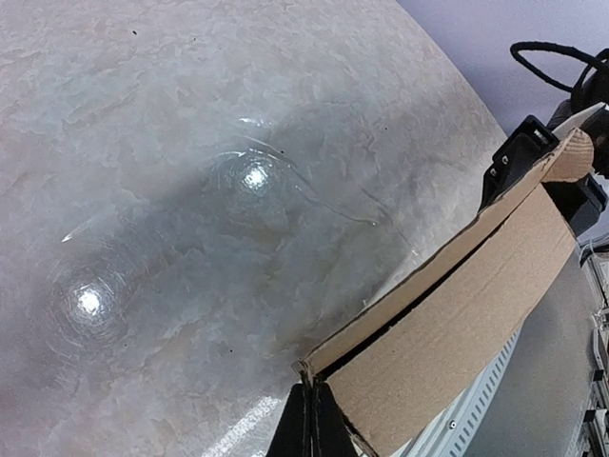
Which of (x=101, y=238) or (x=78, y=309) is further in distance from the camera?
(x=101, y=238)

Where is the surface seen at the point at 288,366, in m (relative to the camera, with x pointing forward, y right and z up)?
(0.251, -0.013, -0.108)

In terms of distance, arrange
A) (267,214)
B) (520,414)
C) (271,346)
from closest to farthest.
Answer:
1. (271,346)
2. (267,214)
3. (520,414)

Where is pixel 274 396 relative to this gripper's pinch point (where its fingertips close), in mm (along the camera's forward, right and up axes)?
(144, -25, -79)

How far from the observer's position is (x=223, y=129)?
29.0 centimetres

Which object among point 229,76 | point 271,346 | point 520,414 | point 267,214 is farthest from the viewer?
point 520,414

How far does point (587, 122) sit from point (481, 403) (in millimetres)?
328

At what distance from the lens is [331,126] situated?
0.352 m

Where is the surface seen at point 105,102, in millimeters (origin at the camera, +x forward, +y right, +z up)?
(244, -176, 111)

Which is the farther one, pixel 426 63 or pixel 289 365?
pixel 426 63

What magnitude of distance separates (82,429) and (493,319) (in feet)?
0.859

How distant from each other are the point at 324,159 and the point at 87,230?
22.8cm

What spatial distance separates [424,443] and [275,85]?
1.330ft

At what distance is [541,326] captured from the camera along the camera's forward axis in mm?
441

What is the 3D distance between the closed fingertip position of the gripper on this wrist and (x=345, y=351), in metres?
0.036

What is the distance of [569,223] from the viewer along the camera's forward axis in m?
0.197

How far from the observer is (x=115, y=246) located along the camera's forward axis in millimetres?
219

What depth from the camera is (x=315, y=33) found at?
39.8 cm

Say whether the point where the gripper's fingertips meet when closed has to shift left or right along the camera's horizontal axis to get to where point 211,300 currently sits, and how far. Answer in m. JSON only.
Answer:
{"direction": "left", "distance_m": 0.071}

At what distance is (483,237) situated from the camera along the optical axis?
149mm

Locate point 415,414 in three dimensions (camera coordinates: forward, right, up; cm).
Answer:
(12.3, 4.7, -7.9)

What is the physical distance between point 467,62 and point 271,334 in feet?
2.193

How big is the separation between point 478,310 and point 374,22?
1.700ft

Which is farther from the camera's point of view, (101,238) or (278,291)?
(278,291)

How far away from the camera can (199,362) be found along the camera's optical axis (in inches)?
8.74

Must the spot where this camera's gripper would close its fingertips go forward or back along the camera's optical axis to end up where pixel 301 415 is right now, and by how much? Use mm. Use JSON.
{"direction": "back", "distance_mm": 21}

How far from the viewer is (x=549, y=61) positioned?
0.476m
